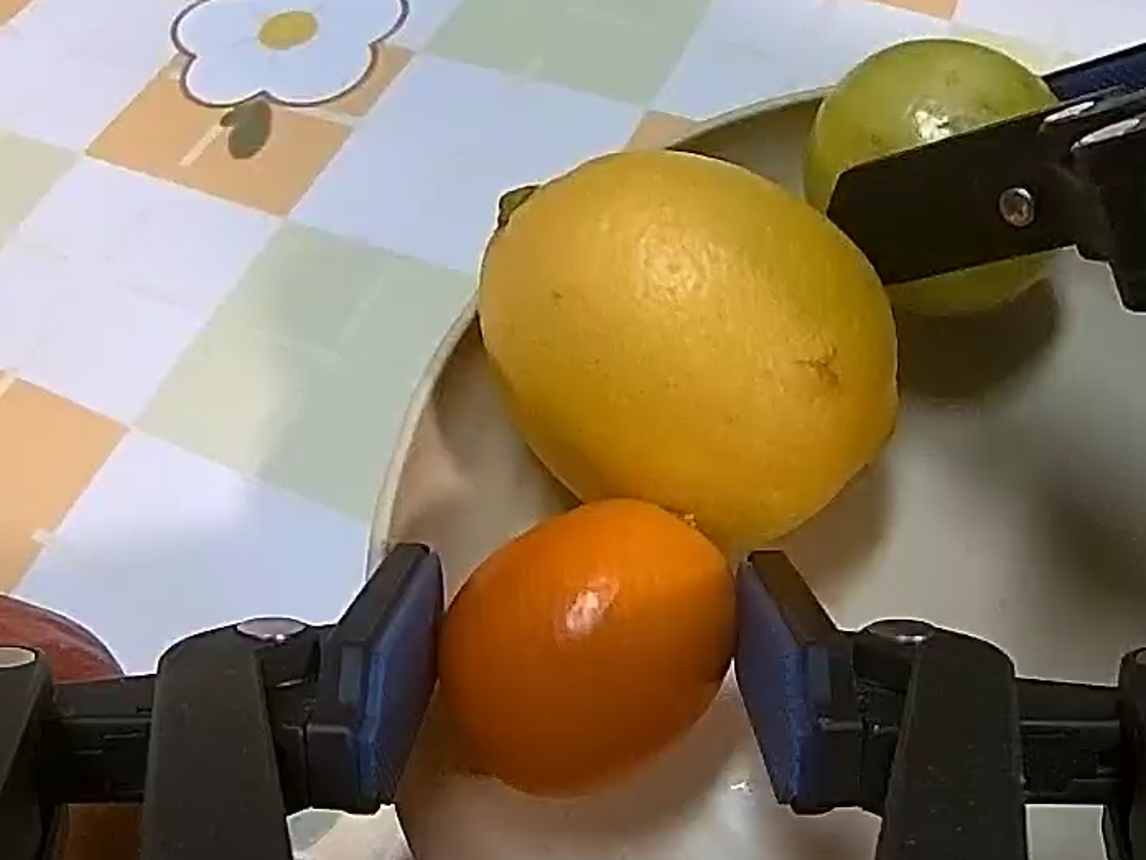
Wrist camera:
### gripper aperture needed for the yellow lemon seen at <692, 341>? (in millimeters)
60 mm

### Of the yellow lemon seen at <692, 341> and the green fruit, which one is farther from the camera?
The green fruit

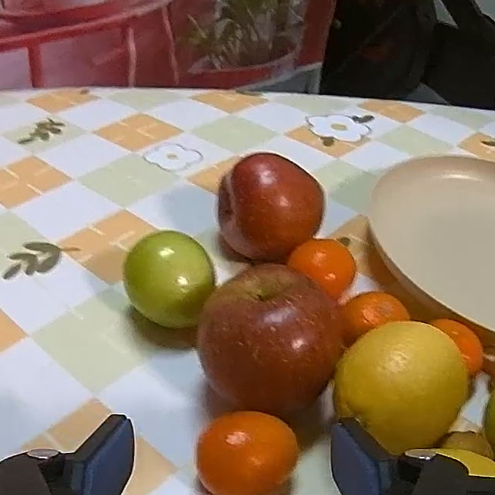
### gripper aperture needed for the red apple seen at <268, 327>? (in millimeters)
60 mm

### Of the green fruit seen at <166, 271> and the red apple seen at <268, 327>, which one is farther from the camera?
The green fruit

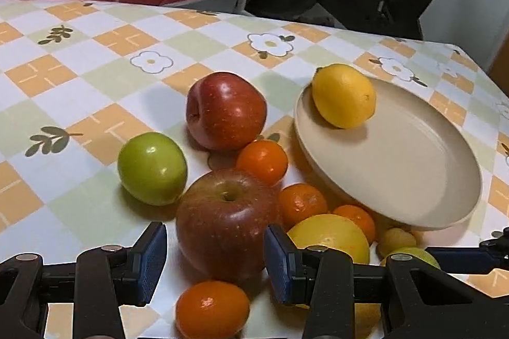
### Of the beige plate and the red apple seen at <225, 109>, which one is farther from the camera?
The beige plate

